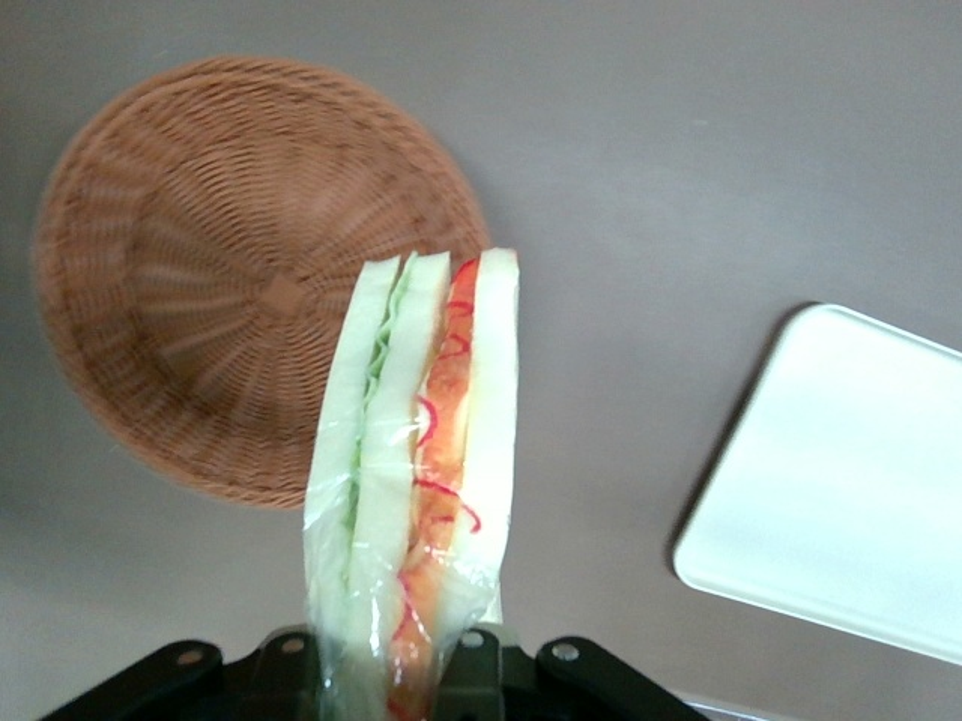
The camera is 43.8 cm above the tabletop.
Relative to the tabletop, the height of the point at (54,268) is 5.3 cm.
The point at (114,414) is 5.4 cm above the tabletop.
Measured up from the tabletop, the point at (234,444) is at 2.8 cm.
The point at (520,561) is 0.0 cm above the tabletop.
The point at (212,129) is 2.5 cm above the tabletop.
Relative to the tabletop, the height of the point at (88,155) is 5.5 cm.
